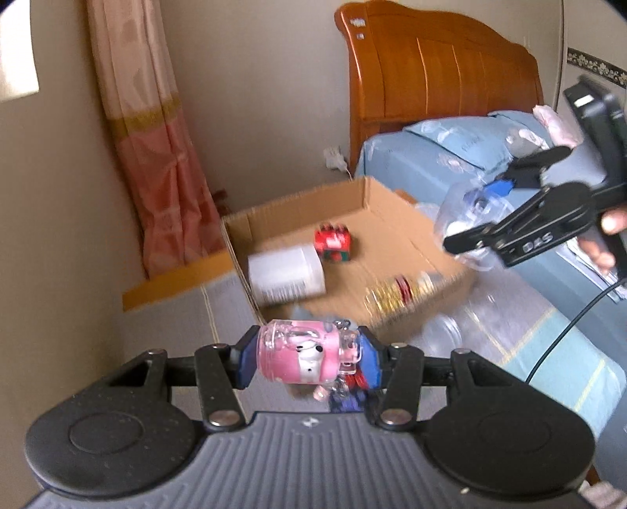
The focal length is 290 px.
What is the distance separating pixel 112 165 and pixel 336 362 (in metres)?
0.83

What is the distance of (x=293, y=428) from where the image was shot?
0.186ft

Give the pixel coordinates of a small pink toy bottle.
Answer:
[297, 354]

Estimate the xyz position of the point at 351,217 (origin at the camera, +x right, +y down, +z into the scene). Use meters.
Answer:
(0.069, -0.077, 0.484)

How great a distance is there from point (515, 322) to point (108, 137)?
1018mm

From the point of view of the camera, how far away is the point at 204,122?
38.93 inches

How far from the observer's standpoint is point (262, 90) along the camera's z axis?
100.5cm

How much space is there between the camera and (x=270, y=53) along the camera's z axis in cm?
91.4

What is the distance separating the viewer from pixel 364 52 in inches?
35.96

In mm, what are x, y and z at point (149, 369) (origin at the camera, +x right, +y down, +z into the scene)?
(-51, 34, 78)

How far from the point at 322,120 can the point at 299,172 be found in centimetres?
26.9

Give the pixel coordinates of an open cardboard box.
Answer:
(392,204)

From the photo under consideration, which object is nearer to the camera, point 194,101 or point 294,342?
point 294,342

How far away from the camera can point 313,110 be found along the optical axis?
1148mm

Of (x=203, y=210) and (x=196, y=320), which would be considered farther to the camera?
(x=203, y=210)

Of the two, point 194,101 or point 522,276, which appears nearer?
point 522,276

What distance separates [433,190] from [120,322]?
89.0 cm

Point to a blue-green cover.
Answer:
(569, 367)

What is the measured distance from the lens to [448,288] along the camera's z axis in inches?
11.19

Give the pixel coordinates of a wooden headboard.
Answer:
[438,66]

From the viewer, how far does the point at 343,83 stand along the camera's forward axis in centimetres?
111.0
